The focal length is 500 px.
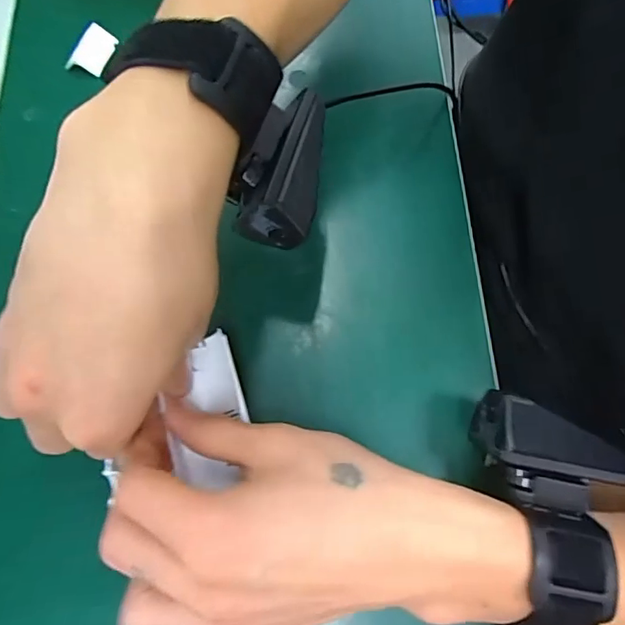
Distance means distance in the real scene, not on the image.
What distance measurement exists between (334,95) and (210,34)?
0.843ft

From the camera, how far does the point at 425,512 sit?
200 mm

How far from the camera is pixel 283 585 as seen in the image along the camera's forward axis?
0.194m

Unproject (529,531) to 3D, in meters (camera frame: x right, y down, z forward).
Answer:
(0.088, 0.088, 0.209)

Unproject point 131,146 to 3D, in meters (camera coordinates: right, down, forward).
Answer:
(-0.059, -0.054, 0.161)

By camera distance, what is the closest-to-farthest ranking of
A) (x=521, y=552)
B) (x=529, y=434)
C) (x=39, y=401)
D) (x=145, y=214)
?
(x=145, y=214)
(x=39, y=401)
(x=521, y=552)
(x=529, y=434)

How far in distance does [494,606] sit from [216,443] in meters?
0.131

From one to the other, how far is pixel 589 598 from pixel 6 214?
1.155 ft

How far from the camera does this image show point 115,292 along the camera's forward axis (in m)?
0.161

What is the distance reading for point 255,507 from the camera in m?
0.196

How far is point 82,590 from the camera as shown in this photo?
10.26 inches

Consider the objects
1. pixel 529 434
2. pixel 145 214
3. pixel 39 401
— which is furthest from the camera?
pixel 529 434

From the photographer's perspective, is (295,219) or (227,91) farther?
(295,219)

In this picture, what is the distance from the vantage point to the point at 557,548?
20.2cm

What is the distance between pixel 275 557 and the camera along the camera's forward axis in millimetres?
192

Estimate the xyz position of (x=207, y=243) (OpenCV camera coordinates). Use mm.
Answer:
(-36, -24, 173)

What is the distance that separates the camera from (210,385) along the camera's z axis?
263mm

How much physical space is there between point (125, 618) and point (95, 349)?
4.69 inches

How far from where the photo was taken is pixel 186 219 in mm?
162

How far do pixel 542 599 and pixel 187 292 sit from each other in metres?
0.176

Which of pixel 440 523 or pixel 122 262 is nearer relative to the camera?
pixel 122 262

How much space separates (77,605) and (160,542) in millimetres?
99

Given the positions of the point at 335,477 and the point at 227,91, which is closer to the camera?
the point at 227,91
